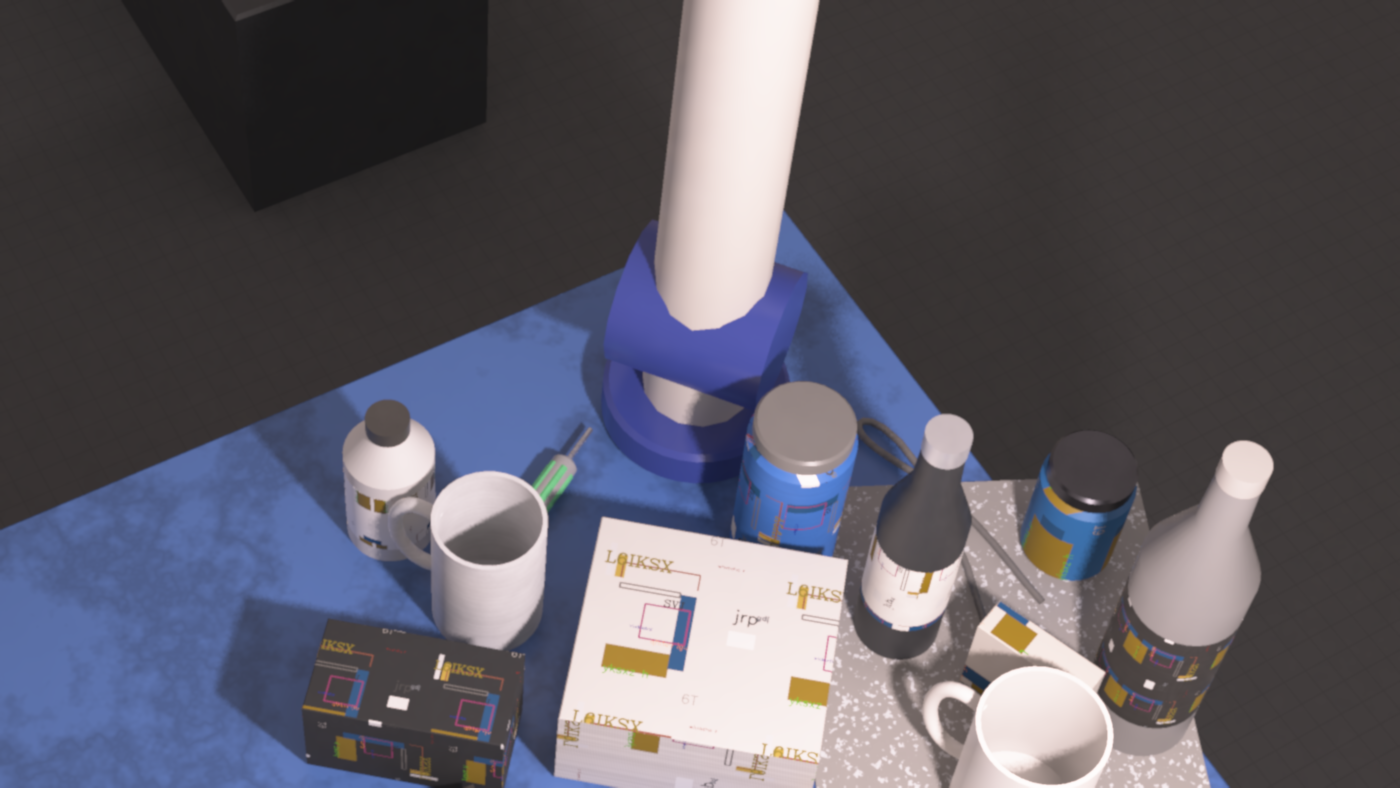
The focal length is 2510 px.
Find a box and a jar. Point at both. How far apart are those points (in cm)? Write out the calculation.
Box: pixel (412, 707), depth ≈ 159.5 cm
Jar: pixel (1079, 505), depth ≈ 170.1 cm
Offset across the image ≈ 45.6 cm
Depth offset = 170.1 - 159.5 = 10.6 cm
Straight-line distance = √(offset across the image² + depth offset²) = √(45.6² + 10.6²) = 46.8 cm
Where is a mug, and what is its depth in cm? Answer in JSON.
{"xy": [1026, 731], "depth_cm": 166.6}
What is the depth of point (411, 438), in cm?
167.1
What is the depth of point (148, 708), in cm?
166.5
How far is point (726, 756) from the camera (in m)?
1.597
